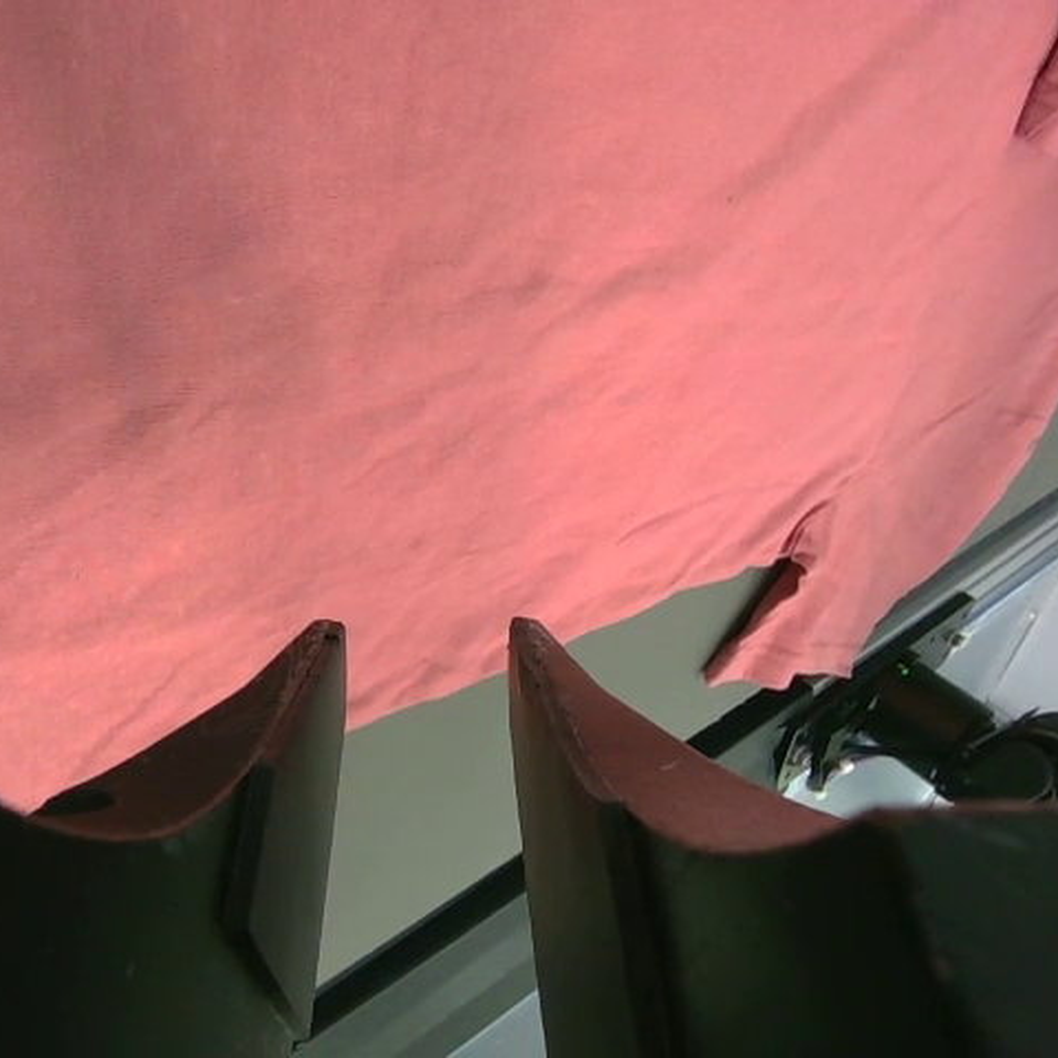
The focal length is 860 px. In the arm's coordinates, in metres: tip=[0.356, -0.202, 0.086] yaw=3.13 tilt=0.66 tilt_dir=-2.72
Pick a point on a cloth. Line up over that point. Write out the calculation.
Cloth: pixel (150, 336)
Going straight down, the gripper lands at: (251, 473)
Offset right in the image ≈ -0.016 m
Offset up in the image ≈ 0.038 m
Image right, in the arm's axes = (cos(yaw), sin(yaw)) = (cos(3.13), sin(3.13)) = (-1.000, 0.012)
Image up, in the arm's axes = (-sin(yaw), cos(yaw)) = (-0.012, -1.000)
Move = offset right × image right + offset up × image up = -0.016 × (-1.000, 0.012) + 0.038 × (-0.012, -1.000) = (0.016, -0.038) m
New position = tip + move = (0.356, -0.202) + (0.016, -0.038) = (0.372, -0.240) m
Distance to move = √(0.016² + (-0.038)²) = 0.041 m
Lined up before the move (within 0.02 m)? 0.041 ≥ 0.02, so no
